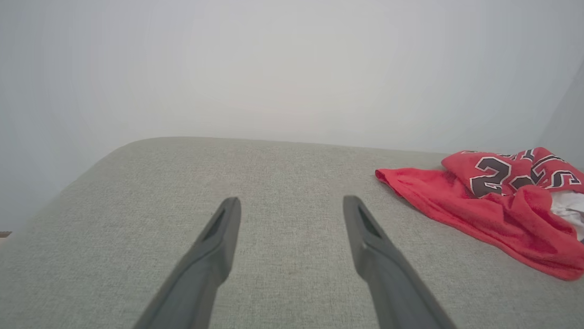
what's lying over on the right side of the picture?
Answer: it's a crumpled piece of red fabric, likely a garment.
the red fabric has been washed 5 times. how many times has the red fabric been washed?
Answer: 5 times
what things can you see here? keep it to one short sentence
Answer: i can see a crumpled red cloth with black and white markings, a grey textured surface, a pale wall and two dark gripper fingers.
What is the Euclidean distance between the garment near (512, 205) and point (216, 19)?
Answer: Straight line: 60.9 cm.
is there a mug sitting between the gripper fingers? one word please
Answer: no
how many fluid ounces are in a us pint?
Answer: there are 16 us fluid ounces in a us pint.
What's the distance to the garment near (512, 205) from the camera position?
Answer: The camera is 27.5 cm from the garment near (512, 205).
